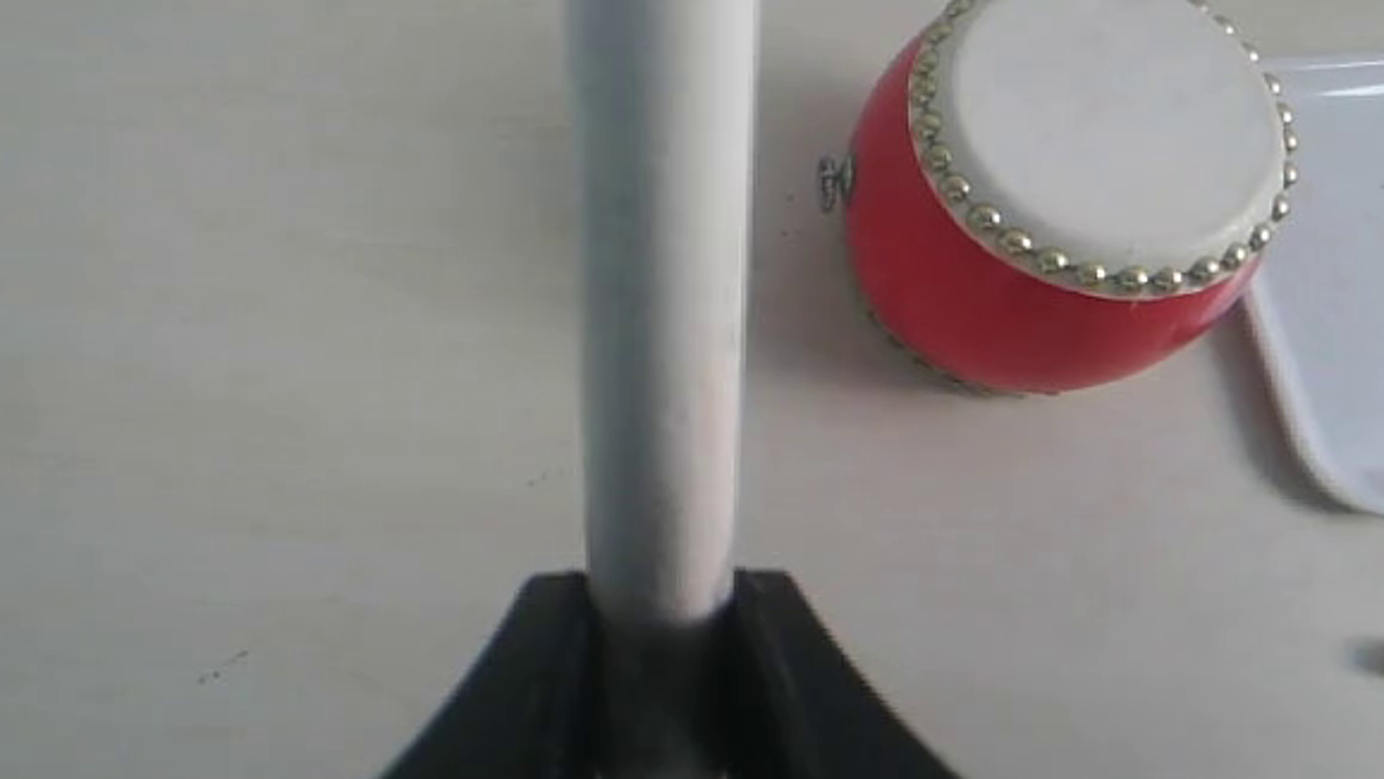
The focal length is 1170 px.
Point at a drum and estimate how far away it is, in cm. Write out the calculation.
Location: (1067, 173)
Opposite edges: (889, 65), (1237, 297)
Size in the image = sqrt((1237 - 889)^2 + (297 - 65)^2) = 418 px
Actual size: about 13.1 cm
Distance from the camera = focal length * actual size / size in the image = 1170 * 13.1 / 418 = 36.7 cm
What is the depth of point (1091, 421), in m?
0.440
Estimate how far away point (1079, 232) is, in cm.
34.8
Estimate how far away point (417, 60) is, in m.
0.483
